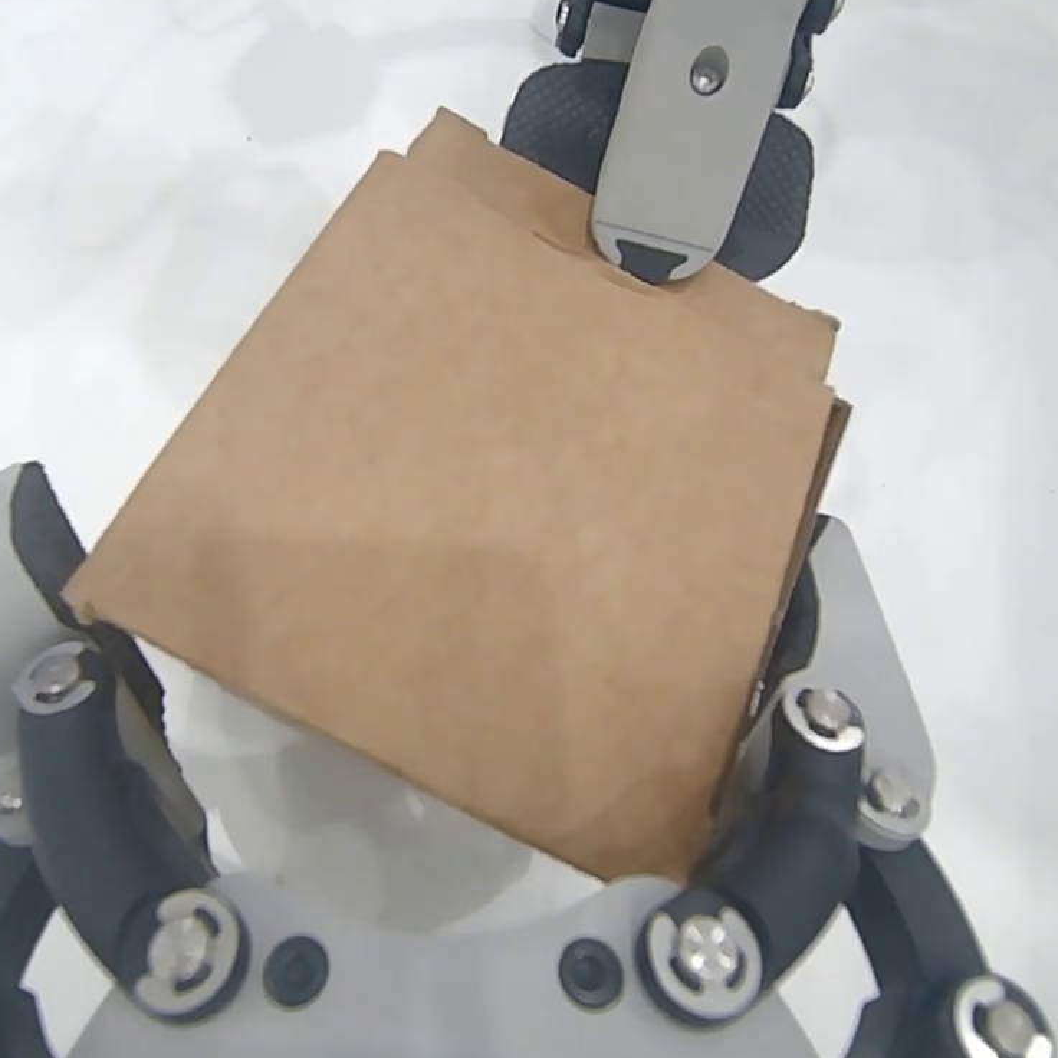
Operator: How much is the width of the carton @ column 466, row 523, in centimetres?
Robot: 8.5 centimetres.
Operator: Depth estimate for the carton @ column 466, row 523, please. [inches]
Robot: 3.6 inches.
